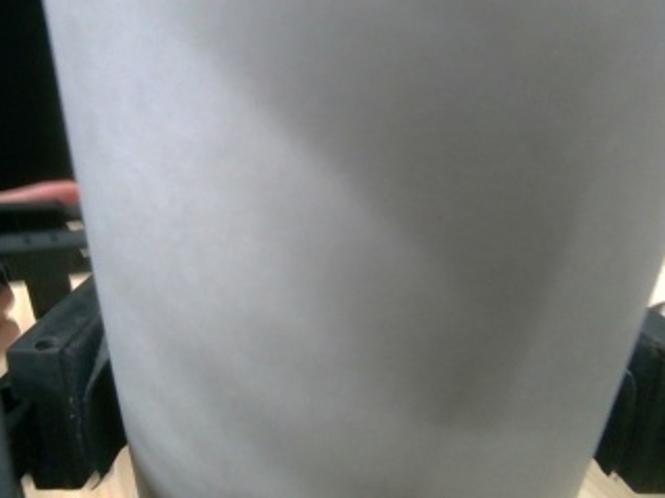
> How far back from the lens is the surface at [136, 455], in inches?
3 in
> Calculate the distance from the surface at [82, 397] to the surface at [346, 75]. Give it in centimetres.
6 cm
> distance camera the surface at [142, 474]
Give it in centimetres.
7 cm
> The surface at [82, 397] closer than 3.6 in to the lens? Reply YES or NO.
YES
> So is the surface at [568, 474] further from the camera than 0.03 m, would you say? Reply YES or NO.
YES
